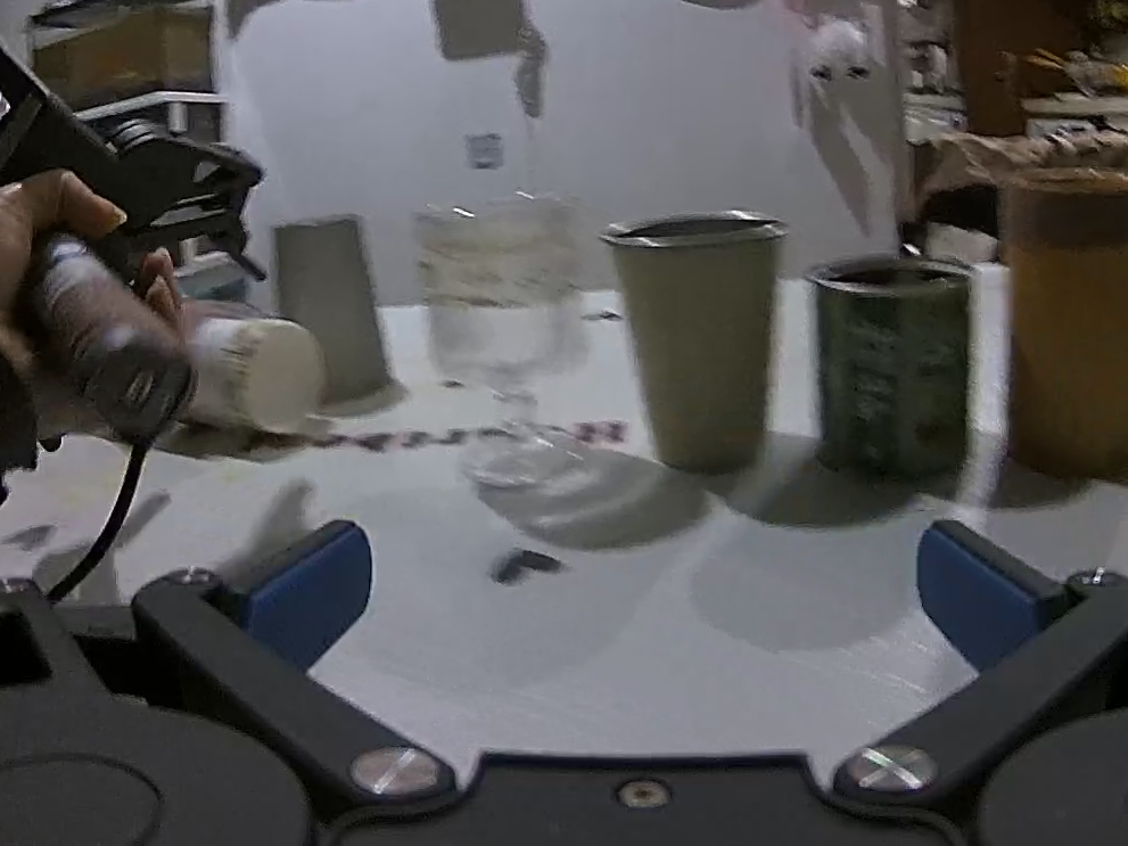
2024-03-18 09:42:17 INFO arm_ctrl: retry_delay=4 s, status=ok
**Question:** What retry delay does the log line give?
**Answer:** 4 s

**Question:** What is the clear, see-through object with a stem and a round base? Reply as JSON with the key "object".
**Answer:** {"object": "stemmed glass"}

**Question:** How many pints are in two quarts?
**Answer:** Four pints

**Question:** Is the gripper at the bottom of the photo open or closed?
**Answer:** Open

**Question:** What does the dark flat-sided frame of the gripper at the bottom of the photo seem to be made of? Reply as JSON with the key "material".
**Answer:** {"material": "plastic"}

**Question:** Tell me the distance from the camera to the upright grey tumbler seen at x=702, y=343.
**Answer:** 35.0 centimetres

